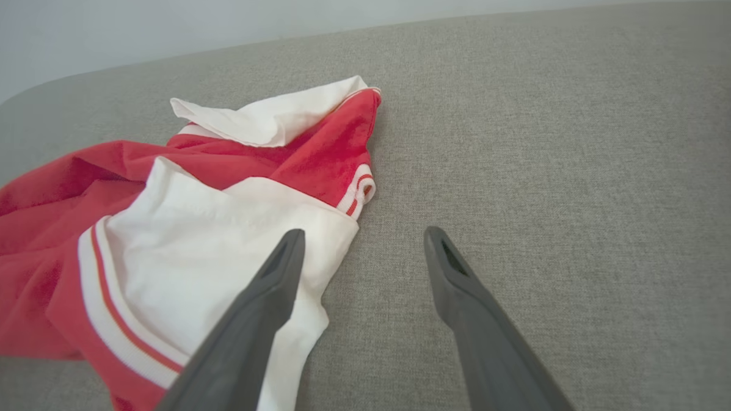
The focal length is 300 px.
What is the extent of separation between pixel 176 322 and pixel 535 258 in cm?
17.7

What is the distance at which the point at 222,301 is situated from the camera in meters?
0.138

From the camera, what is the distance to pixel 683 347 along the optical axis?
115 mm

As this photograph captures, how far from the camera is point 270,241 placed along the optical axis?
159mm

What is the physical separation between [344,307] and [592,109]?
0.663ft

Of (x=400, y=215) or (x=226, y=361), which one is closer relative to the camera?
(x=226, y=361)

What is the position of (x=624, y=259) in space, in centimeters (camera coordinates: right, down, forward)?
(12.8, 2.6, 13.9)

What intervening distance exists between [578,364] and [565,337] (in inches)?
0.47

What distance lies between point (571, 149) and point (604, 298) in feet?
0.300

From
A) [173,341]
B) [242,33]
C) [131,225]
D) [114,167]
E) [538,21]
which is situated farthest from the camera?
[242,33]

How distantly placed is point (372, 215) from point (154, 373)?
13.0 cm

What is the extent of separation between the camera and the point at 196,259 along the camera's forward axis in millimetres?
151

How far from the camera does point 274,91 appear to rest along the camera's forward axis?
0.887ft

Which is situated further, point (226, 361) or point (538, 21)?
point (538, 21)

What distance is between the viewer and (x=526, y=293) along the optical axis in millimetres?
139

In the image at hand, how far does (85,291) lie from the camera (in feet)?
0.455

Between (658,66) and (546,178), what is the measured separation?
141mm

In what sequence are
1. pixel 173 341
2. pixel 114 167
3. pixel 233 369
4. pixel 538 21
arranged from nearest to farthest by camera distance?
pixel 233 369
pixel 173 341
pixel 114 167
pixel 538 21

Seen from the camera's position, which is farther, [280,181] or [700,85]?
[700,85]

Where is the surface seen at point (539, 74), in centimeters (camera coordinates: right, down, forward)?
(12.9, -9.7, 22.1)

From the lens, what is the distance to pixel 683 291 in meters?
0.126

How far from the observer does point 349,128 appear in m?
0.181

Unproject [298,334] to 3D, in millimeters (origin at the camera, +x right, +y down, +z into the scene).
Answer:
(-33, 63, 142)
